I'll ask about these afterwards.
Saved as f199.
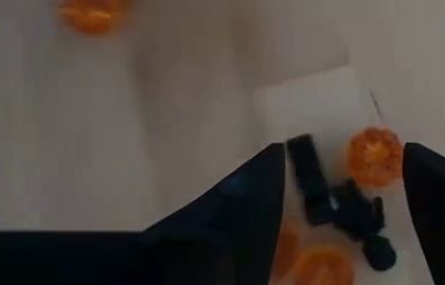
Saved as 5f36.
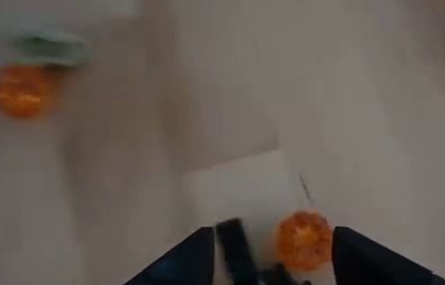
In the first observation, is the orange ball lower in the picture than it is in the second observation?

no

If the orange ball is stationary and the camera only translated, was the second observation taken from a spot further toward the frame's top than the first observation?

yes

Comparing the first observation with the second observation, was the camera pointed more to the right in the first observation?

no

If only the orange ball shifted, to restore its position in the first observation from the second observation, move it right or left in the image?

right

